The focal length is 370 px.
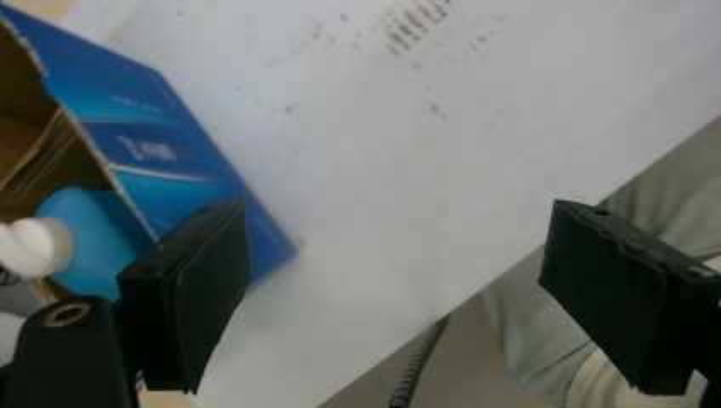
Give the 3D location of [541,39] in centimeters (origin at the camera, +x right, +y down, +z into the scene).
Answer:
(16.4, -14.7, 32.9)

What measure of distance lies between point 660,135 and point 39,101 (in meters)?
0.55

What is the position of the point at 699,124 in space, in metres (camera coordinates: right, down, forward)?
(0.295, -0.068, 0.317)

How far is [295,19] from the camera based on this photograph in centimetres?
35.9

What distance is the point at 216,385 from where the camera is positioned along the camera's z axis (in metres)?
0.40

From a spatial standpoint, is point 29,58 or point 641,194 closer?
point 29,58

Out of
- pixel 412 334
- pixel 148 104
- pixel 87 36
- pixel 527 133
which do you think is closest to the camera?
pixel 148 104

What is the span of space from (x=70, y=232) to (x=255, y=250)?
0.13 m

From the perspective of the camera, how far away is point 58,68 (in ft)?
0.79

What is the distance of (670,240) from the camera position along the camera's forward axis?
447 mm

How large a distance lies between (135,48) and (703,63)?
53.8 centimetres

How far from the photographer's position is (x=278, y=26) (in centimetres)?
36.2

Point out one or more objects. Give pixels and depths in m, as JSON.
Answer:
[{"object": "blue carton", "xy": [162, 160], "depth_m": 0.276}, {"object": "blue bottle", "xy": [85, 237], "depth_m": 0.218}]

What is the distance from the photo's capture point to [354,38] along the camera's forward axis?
0.35 meters

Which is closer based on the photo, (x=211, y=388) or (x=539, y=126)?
(x=539, y=126)

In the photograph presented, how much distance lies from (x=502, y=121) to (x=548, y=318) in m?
0.27

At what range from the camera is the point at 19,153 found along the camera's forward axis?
0.29 meters

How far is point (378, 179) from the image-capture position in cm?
35.9
